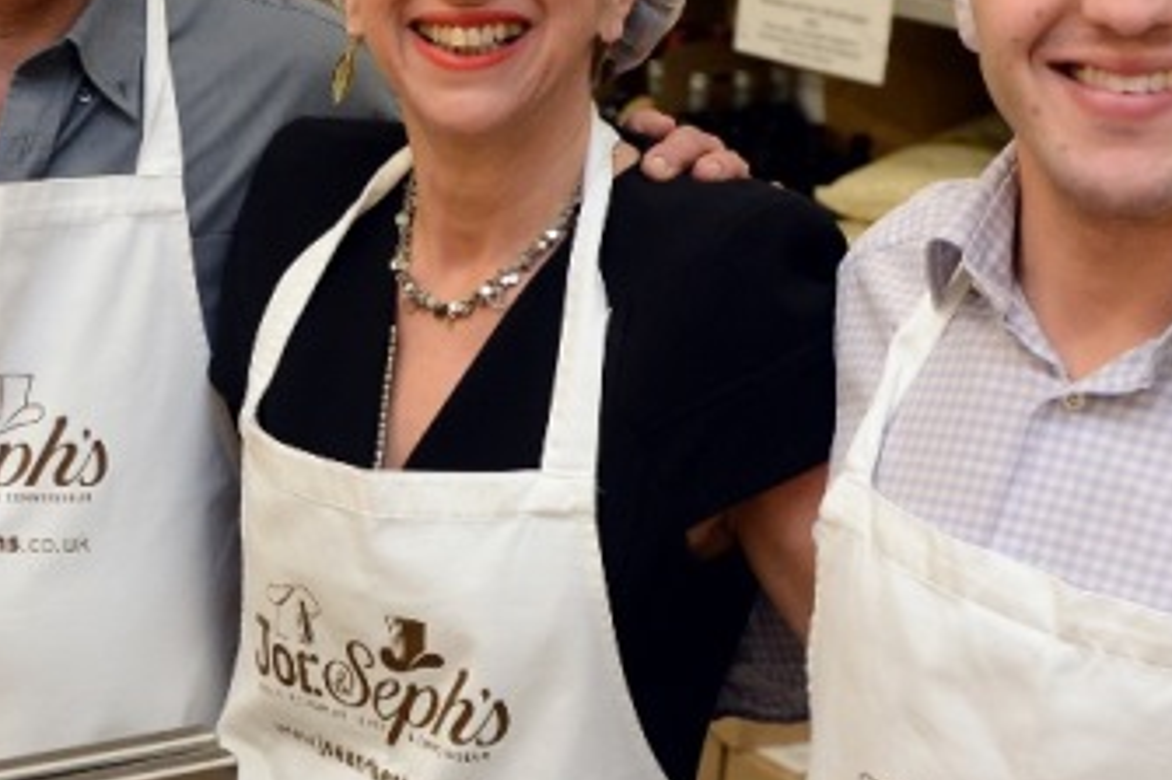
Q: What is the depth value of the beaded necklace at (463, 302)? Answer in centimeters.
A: 184.6 centimeters
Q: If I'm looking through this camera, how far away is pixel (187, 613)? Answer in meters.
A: 2.050 meters
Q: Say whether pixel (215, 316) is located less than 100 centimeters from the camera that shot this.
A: no
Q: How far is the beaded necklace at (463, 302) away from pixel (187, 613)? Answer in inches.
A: 11.4 inches
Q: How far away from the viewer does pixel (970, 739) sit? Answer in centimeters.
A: 161.1 centimeters
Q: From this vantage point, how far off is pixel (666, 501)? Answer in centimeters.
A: 177.6 centimeters
